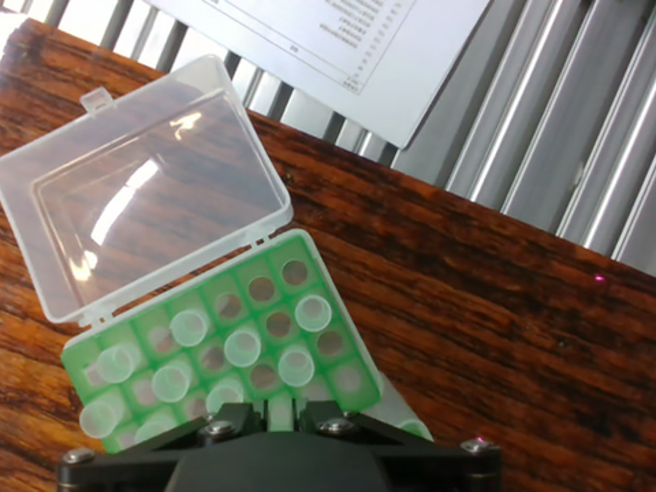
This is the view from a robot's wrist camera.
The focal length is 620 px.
### Depth to pixel (589, 294), please. Round it.
About 42 cm.

### Estimate depth: pixel (589, 424). Round it.
Its depth is about 42 cm.

### Does pixel (510, 194) fall at a range of less than 20 cm from the camera?
no

### Tell me how far into the scene pixel (551, 230) sits, measured from the camera. Round it.
Maybe 41 cm.

### Find the depth of pixel (416, 36). Round it.
Approximately 41 cm.

